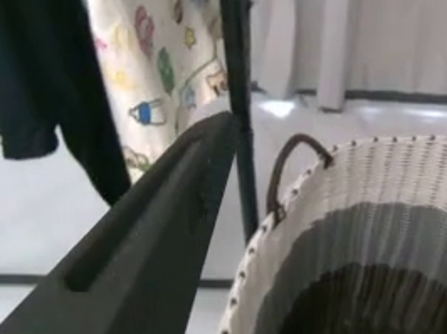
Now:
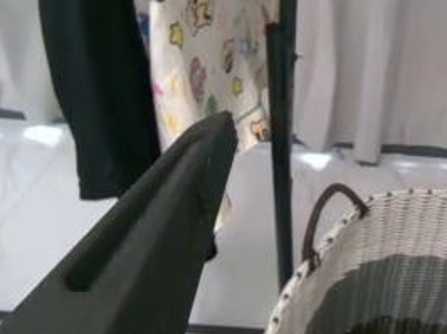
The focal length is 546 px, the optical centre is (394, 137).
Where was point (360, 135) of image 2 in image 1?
[323, 81]
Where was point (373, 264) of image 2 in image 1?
[340, 213]
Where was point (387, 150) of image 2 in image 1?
[351, 95]
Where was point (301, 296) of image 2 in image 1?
[267, 249]
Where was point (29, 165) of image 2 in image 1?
out of view
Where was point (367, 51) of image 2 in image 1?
out of view
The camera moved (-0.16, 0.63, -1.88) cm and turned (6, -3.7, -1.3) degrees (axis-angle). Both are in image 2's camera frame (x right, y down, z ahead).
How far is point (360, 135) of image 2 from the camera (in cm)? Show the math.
Same point in image 1: (323, 81)
Lens distortion: small
Without the rotation = (323, 81) rotated by (-6, 3.7, 1.3) degrees = (360, 137)
Disparity in y = 137 - 135 = 2 px, too small to triangulate
Depth by eye ≈ 160.0 cm
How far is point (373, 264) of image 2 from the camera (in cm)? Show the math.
Same point in image 1: (340, 213)
Lens distortion: small
Without the rotation = (340, 213) rotated by (-6, 3.7, 1.3) degrees = (372, 271)
Disparity in y = 271 - 264 = 7 px, too small to triangulate
Depth by eye ≈ 93.7 cm
